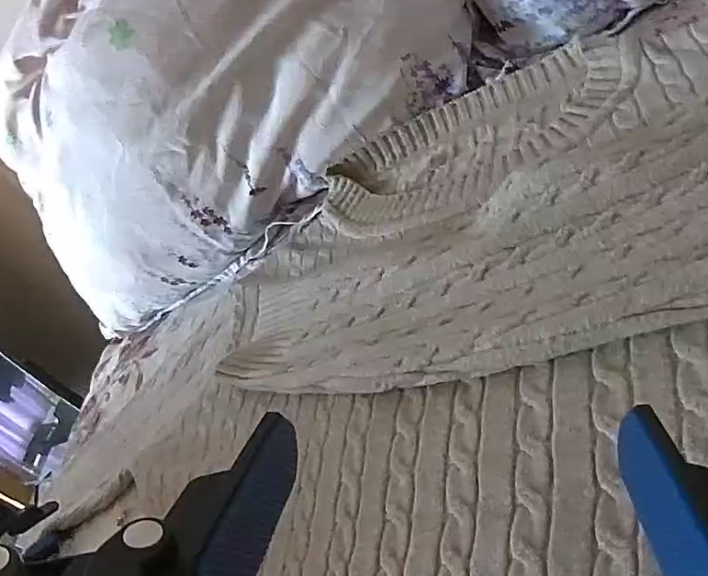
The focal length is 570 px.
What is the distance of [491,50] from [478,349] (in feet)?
0.72

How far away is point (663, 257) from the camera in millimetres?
166

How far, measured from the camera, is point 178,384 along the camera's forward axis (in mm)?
410

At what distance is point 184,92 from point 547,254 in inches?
10.80

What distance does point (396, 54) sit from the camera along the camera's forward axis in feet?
1.05

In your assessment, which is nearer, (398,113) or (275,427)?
(275,427)

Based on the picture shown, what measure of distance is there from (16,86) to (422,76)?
36.8 centimetres

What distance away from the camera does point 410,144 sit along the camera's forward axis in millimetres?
345

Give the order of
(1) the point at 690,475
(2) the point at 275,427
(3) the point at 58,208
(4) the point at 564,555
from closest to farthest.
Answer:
(1) the point at 690,475
(2) the point at 275,427
(4) the point at 564,555
(3) the point at 58,208

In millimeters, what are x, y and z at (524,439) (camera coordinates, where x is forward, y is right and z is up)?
(165, 51, -47)

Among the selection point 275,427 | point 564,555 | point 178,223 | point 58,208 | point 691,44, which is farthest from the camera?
point 58,208

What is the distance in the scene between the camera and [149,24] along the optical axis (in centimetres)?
34.2

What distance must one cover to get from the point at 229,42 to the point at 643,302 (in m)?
0.30

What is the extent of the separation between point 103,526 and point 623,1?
505mm

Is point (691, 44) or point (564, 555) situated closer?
point (564, 555)

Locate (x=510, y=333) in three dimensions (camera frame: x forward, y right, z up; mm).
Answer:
(199, 56, -17)

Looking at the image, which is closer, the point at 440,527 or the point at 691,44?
the point at 440,527

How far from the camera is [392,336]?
0.826 feet

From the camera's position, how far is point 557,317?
0.19m

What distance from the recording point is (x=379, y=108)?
33.6 cm

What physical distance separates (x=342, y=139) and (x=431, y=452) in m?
0.22

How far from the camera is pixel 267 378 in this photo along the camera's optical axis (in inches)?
12.15

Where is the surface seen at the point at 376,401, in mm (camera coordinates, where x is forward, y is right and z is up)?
(232, 9, -47)
